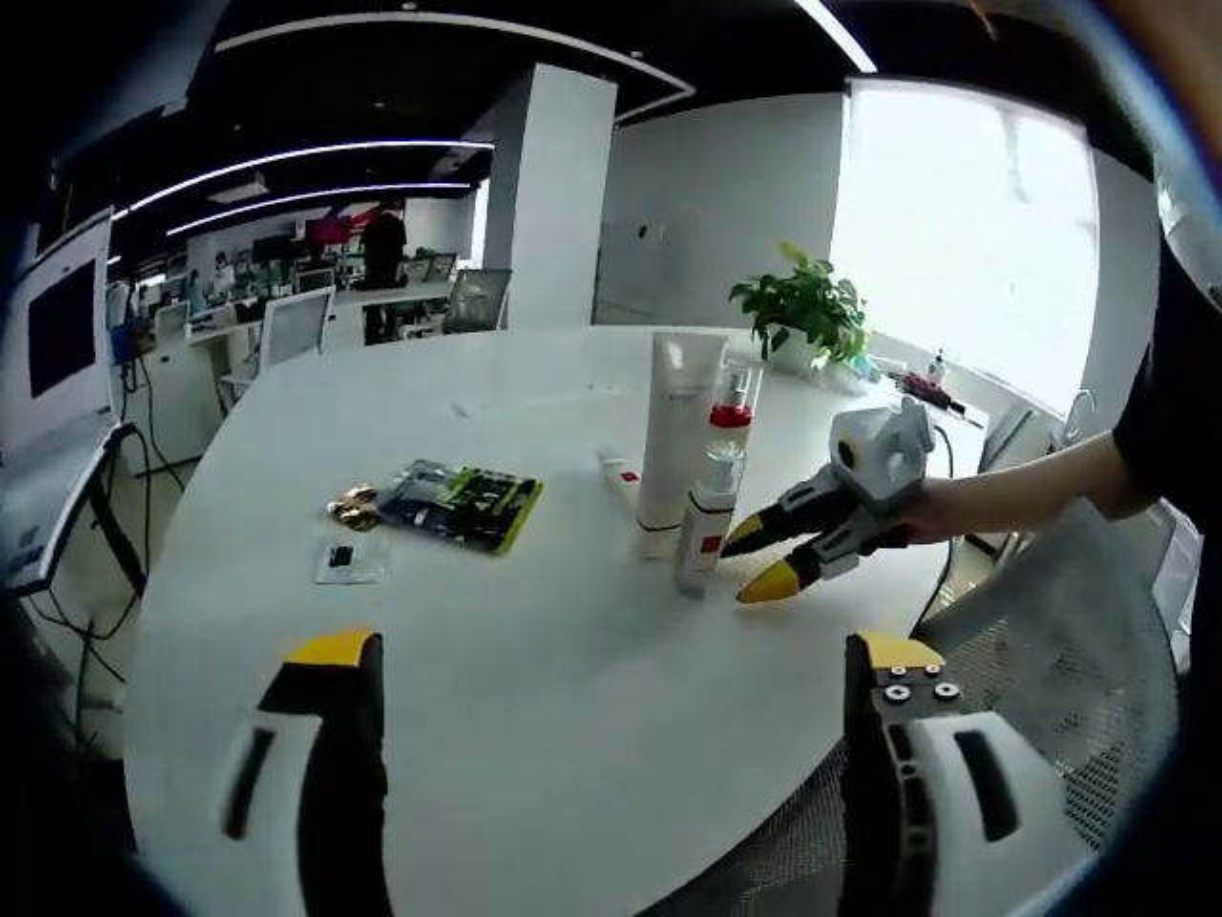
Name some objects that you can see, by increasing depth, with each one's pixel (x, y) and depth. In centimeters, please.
- white squeeze tube: [684, 365], 26.0 cm
- small white tube: [711, 501], 26.1 cm
- clear bottle with red: [736, 396], 29.9 cm
- gold metallic object: [354, 509], 33.0 cm
- small white tube: [615, 469], 44.7 cm
- green potted plant: [804, 316], 91.8 cm
- gray mesh chair: [478, 297], 205.1 cm
- computer monitor: [314, 279], 280.6 cm
- gray mesh chair: [419, 268], 313.9 cm
- computer monitor: [335, 230], 315.7 cm
- gray mesh chair: [442, 266], 320.5 cm

